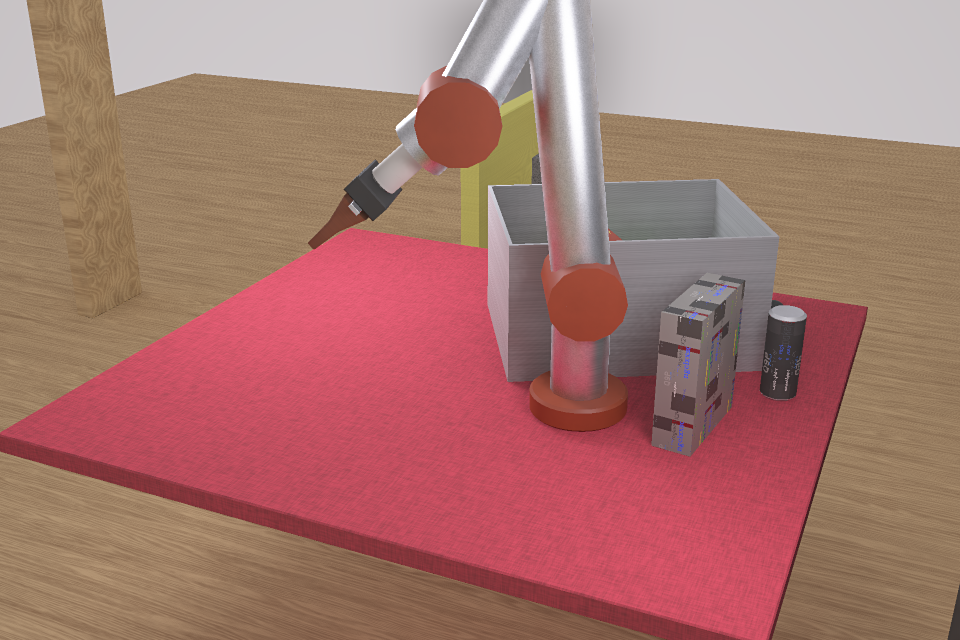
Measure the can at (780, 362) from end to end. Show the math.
Physical span ≈ 14.1 cm
Opposite edges: (776, 400), (788, 306)
Span in pixels = sqrt((788 - 776)^2 + (400 - 306)^2) = 95 px
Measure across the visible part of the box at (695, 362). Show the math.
Physical span ≈ 25.0 cm
Opposite edges: (686, 455), (705, 274)
Span in pixels = sqrt((705 - 686)^2 + (455 - 274)^2) = 182 px
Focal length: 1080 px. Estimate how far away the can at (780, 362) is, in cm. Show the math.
Distance = focal length * physical span / span in pixels = 1080 * 14.1 / 95 = 160.3 cm
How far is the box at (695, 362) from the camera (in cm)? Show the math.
Distance = focal length * physical span / span in pixels = 1080 * 25.0 / 182 = 148.4 cm
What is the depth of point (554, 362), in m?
1.511
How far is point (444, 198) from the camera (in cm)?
480.7
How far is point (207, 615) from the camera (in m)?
2.206
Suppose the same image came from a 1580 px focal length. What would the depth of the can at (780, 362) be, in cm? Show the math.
Distance = focal length * physical span / span in pixels = 1580 * 14.1 / 95 = 234.5 cm
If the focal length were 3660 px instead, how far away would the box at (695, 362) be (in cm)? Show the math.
Distance = focal length * physical span / span in pixels = 3660 * 25.0 / 182 = 502.7 cm
